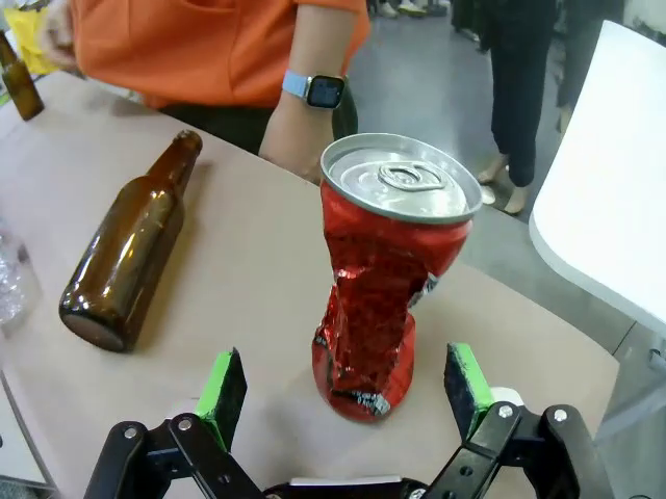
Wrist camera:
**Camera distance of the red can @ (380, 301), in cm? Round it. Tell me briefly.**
The distance between the lens and the red can @ (380, 301) is 12 cm.

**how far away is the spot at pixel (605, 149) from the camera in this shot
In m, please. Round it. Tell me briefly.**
From the lens, the spot at pixel (605, 149) is about 0.32 m away.

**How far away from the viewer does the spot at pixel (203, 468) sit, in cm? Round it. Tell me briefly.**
The spot at pixel (203, 468) is at a depth of 7 cm.

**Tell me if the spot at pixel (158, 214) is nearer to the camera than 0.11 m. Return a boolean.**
false

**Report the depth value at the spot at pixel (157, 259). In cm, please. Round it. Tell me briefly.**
Along the camera's viewing axis, the spot at pixel (157, 259) is 23 cm out.

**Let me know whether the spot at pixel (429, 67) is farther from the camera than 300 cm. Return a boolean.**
false

